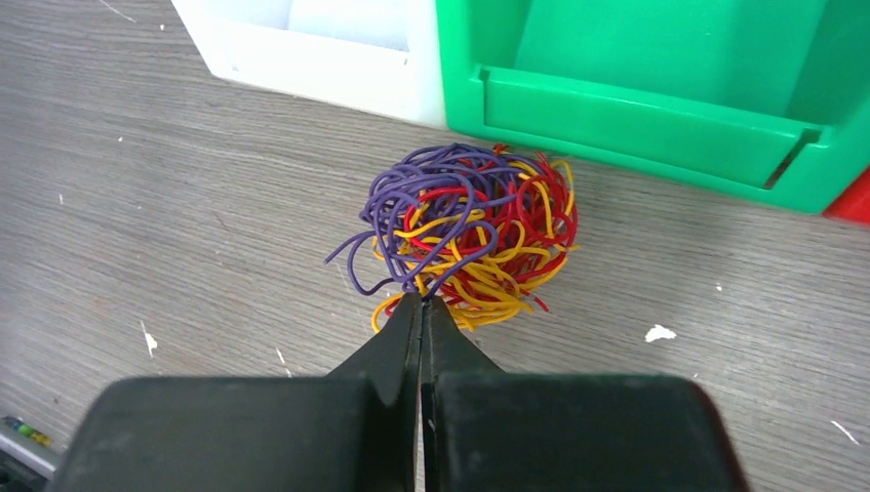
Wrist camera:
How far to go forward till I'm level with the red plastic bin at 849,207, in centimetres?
0.5 centimetres
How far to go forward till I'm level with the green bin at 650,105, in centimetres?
3.4 centimetres
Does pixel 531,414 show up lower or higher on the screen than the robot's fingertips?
lower
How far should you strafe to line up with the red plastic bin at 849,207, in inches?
4.7 inches to the right
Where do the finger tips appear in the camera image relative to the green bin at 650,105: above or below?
below
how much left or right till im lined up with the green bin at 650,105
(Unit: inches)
2.7 inches to the right
